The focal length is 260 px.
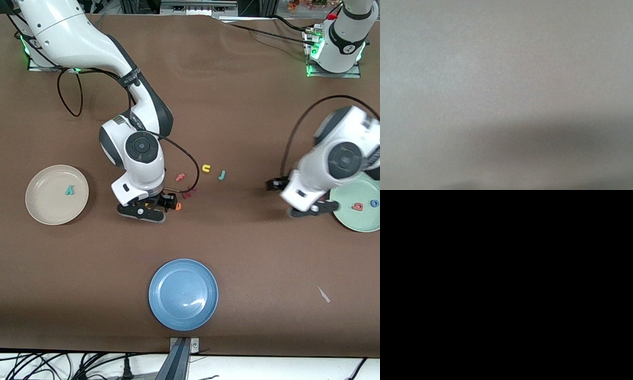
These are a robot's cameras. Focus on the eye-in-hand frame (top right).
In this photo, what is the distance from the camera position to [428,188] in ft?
0.628

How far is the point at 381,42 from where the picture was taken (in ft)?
0.638

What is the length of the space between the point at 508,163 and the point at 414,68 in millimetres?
98

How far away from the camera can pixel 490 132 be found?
0.194m

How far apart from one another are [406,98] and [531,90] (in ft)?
0.300

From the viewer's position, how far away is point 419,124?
19.3cm

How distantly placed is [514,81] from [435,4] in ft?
0.264

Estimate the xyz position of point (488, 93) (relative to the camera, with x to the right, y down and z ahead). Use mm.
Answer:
(-14, -1, 195)

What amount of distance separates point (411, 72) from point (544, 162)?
119 millimetres

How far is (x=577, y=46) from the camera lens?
197 millimetres

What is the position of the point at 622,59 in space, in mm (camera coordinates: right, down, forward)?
(88, -27, 197)

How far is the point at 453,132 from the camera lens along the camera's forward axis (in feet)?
0.634

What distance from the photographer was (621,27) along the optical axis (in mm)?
198

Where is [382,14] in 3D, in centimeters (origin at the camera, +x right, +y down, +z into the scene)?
(-9.0, -5.8, 19.5)

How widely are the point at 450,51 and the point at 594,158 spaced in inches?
5.27

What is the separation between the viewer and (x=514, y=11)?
0.646ft

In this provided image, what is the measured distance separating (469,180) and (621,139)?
0.119 meters

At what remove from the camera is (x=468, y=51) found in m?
0.195
